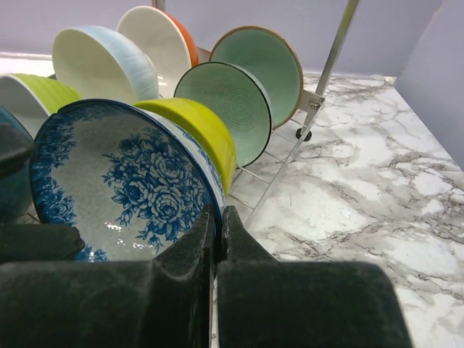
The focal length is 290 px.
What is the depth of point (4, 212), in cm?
19.1
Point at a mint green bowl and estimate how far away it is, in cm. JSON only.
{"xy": [255, 48], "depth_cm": 29.6}
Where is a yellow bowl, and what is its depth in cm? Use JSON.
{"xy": [204, 125], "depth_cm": 20.0}
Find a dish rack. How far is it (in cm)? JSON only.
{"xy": [312, 103], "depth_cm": 35.2}
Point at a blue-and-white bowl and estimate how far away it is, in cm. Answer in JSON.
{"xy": [113, 175], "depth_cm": 18.4}
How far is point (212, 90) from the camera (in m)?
0.276
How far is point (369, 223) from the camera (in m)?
0.336
